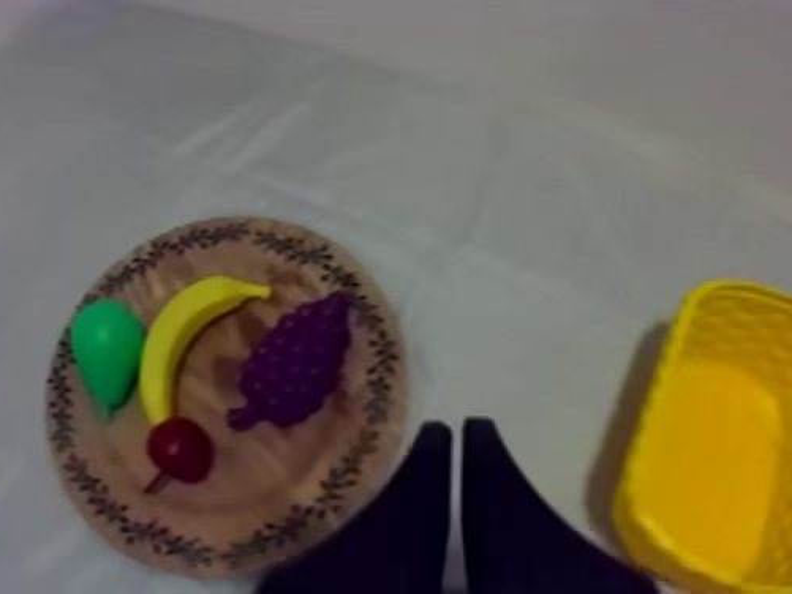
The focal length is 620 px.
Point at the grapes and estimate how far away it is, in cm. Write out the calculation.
Location: (297, 364)
Opposite edges: (278, 425), (308, 302)
Size in pixels = sqrt((308 - 278)**2 + (425 - 302)**2) = 127 px
True size ~ 9.2 cm
Distance from the camera = focal length * true size / size in pixels = 620 * 9.2 / 127 = 44.9 cm
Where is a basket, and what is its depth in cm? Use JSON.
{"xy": [745, 436], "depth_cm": 46.8}
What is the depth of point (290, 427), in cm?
43.1
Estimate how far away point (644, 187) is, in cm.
58.9
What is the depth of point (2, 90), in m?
0.574
